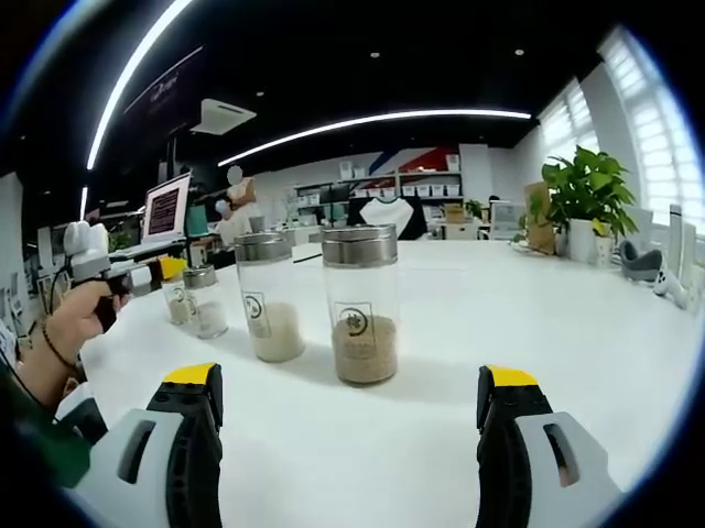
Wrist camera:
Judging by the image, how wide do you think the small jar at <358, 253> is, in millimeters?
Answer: approximately 49mm
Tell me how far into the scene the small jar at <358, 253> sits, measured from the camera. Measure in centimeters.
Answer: approximately 14.1cm
